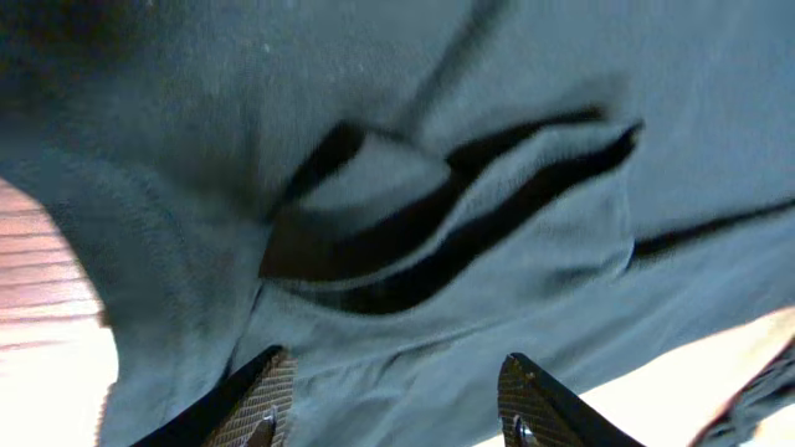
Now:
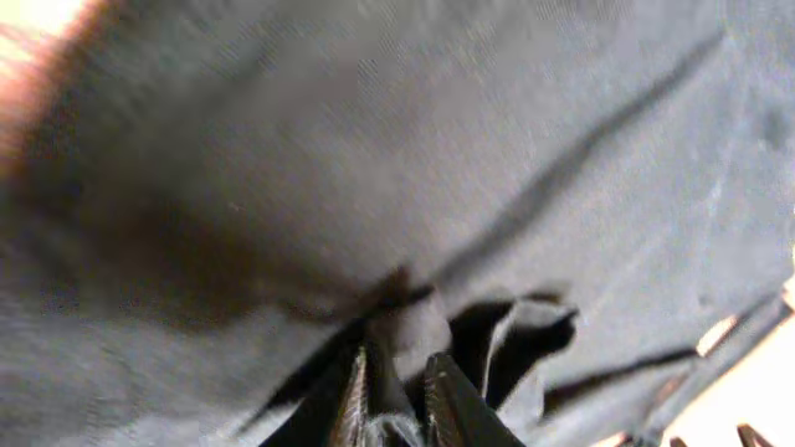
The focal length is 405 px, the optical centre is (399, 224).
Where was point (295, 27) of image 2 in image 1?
out of view
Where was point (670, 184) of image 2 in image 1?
out of view
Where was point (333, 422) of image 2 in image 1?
on the gripper
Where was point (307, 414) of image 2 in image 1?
on the gripper
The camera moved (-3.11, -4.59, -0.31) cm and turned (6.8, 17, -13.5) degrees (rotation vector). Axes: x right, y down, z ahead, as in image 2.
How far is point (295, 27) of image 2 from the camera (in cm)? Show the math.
In image 1: out of view, so can't triangulate
Depth by eye ≈ 7.3 cm
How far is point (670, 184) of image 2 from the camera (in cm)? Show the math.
In image 1: out of view, so can't triangulate
Depth by eye ≈ 18.3 cm
